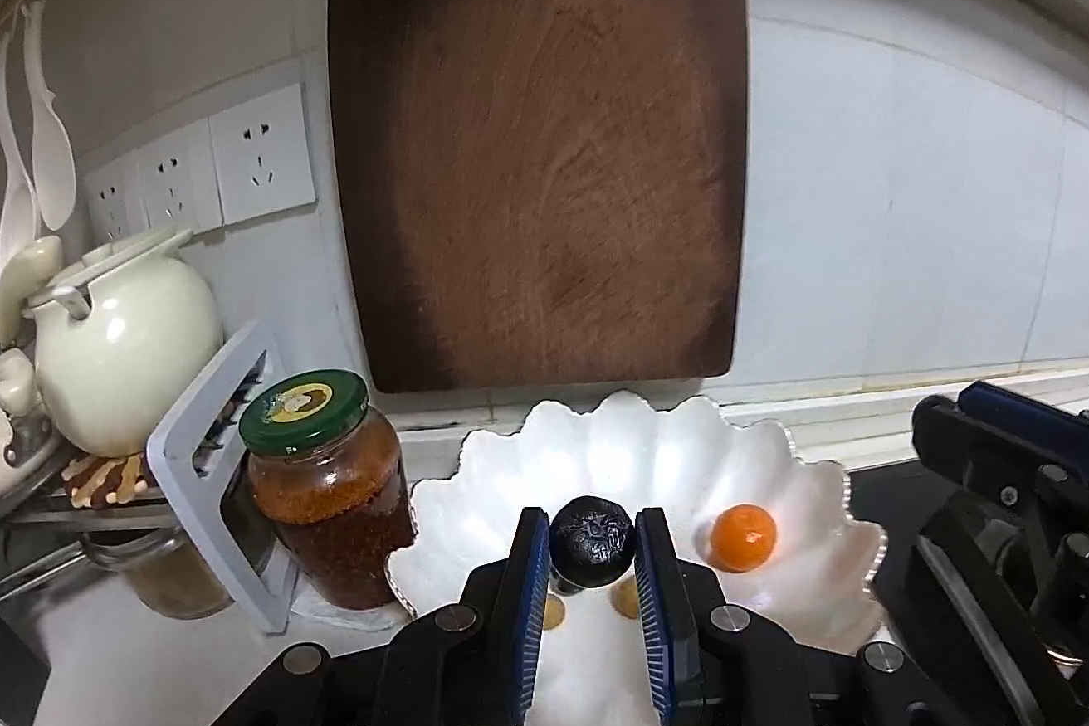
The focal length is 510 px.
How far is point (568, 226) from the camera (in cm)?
31.4
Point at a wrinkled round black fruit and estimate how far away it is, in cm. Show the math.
Position in the image: (589, 530)
Edge pixels: (591, 496), (591, 587)
Span in the image = 587 − 496 = 91 px
Actual span ≈ 2.2 cm
Distance = focal length × actual span ÷ span in the image = 510 × 2.2 ÷ 91 = 12.3 cm
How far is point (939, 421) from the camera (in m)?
0.117
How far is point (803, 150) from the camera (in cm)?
32.3
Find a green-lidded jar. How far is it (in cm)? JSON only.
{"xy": [327, 459], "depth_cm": 25.1}
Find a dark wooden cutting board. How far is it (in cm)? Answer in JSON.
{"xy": [539, 51], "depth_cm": 25.6}
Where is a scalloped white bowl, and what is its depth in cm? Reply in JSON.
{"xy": [686, 463], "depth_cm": 38.9}
